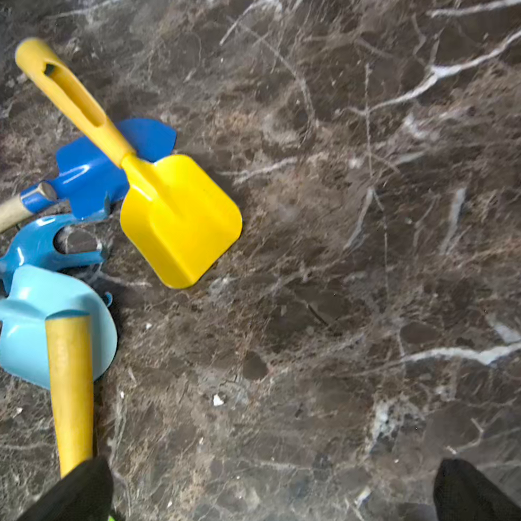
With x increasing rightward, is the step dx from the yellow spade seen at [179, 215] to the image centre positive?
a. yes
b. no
a
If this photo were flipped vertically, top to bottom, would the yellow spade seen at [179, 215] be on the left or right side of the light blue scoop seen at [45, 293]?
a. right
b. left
a
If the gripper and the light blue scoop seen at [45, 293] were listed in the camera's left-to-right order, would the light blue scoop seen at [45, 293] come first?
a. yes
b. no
a
